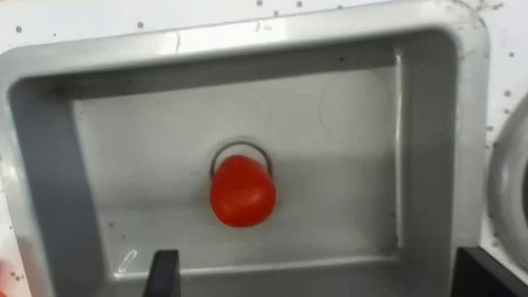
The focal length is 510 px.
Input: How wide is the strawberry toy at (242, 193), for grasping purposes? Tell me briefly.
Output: Measured across, the strawberry toy at (242, 193) comes to 4.0 centimeters.
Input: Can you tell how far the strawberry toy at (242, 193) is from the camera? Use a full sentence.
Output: The strawberry toy at (242, 193) has a depth from the camera of 30.2 centimeters.
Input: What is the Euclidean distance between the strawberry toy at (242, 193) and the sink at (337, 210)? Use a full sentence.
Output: Measured point to point, the strawberry toy at (242, 193) and the sink at (337, 210) are 7.8 centimeters apart.
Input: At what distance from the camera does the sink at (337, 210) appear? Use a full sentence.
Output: From the viewpoint of this photo, the sink at (337, 210) is 34.4 centimeters away.
